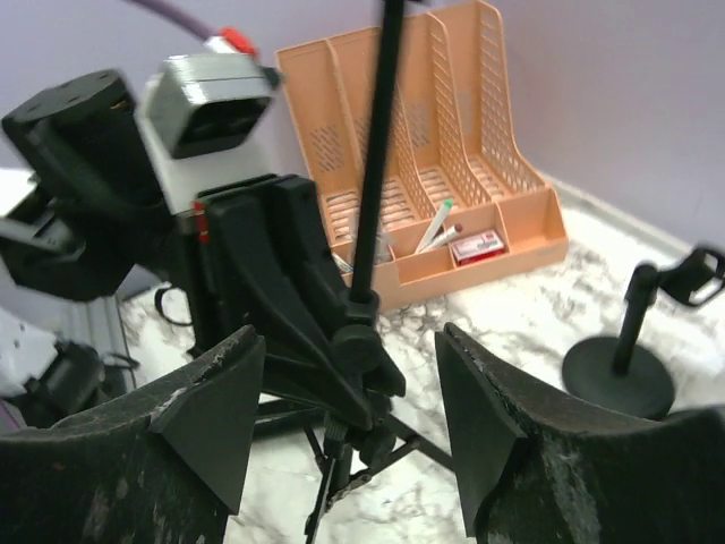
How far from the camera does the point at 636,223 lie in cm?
66.6

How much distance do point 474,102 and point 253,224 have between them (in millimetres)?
688

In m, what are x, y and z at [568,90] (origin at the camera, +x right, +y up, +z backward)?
(0.309, 0.283, -0.672)

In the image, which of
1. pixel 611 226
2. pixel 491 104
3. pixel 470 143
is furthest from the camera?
pixel 470 143

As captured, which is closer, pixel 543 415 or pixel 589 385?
pixel 543 415

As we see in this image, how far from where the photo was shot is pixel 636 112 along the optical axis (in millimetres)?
594

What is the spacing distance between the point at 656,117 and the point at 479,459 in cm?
64.8

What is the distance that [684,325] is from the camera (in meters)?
0.531

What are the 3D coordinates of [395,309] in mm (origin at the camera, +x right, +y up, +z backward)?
(42, -49, -630)

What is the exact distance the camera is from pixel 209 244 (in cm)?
20.6

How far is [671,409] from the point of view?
0.464 m

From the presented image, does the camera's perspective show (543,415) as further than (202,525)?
No

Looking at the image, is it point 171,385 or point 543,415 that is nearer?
point 543,415

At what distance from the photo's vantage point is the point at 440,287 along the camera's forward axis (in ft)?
2.039

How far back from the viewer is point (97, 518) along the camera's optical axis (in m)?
0.061

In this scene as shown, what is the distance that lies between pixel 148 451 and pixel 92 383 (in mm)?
526

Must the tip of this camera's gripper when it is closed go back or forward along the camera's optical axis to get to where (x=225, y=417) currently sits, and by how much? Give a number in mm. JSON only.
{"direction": "back", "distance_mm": 43}

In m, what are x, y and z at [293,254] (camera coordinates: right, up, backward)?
(-0.037, 0.011, -0.228)

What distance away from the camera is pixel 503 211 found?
2.058 feet

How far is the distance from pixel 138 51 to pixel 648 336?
0.771 m

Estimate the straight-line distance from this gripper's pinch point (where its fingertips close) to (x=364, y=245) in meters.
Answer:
0.045

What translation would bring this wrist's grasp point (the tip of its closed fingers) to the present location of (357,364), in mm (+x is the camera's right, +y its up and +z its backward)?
(2, -18, -38)

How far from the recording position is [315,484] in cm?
47.7

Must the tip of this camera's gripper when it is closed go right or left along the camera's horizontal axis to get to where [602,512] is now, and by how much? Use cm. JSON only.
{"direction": "right", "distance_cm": 3.2}

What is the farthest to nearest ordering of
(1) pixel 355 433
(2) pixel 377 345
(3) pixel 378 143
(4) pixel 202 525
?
(1) pixel 355 433
(2) pixel 377 345
(3) pixel 378 143
(4) pixel 202 525

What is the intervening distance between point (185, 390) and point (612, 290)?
24.29 inches

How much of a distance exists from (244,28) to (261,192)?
0.574m
